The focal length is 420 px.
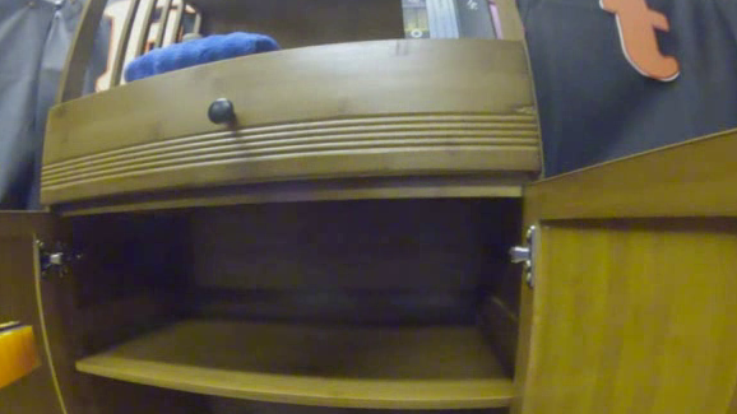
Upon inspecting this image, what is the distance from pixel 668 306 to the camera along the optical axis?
0.458 feet

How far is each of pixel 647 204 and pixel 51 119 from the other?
0.61m

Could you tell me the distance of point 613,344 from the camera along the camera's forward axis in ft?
0.59

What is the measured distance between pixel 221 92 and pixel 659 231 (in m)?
0.39

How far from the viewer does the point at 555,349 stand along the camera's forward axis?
0.25 meters

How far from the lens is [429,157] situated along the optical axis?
342 mm

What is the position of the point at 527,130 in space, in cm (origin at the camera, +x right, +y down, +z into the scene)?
(13.9, -8.0, 33.8)

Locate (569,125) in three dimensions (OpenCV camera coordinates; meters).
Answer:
(0.431, -0.214, 0.794)

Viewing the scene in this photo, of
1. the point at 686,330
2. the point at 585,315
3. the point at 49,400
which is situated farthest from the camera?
the point at 49,400

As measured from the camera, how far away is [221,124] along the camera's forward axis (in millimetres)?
375

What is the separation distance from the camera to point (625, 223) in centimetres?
18.0

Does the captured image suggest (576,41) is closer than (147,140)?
No

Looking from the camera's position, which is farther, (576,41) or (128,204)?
(576,41)

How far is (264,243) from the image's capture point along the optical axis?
0.66 meters

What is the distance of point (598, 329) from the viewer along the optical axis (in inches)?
7.81

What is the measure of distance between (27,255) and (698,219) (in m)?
0.58

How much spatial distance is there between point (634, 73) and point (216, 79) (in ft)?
2.94

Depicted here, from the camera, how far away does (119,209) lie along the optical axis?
0.39 metres

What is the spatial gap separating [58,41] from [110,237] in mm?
823

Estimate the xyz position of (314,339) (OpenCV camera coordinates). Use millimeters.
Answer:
(-74, 204, 524)

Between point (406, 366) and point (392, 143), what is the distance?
27.1cm

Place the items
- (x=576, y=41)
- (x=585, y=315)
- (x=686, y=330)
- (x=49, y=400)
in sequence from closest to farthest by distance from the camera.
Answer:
1. (x=686, y=330)
2. (x=585, y=315)
3. (x=49, y=400)
4. (x=576, y=41)
